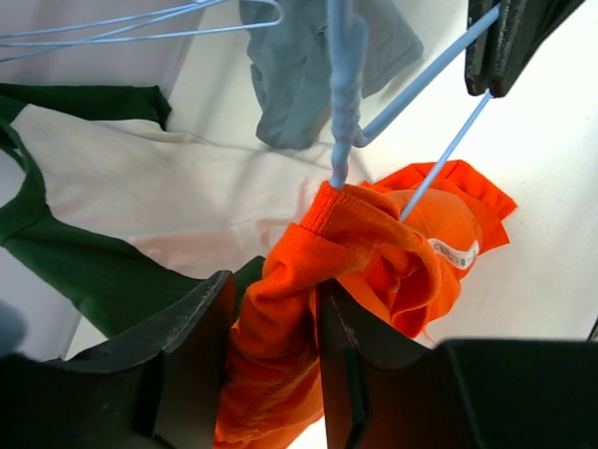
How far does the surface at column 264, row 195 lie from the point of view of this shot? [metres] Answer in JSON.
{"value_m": 0.565}

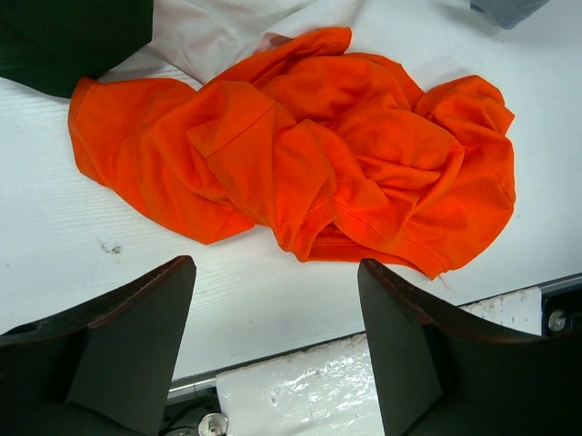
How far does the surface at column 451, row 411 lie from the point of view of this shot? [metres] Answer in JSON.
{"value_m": 0.069}

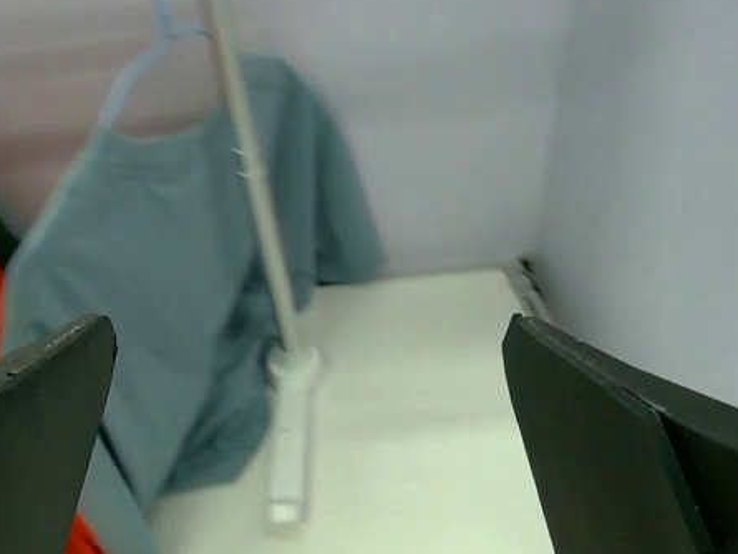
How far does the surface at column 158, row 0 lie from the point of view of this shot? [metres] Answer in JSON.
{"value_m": 0.618}

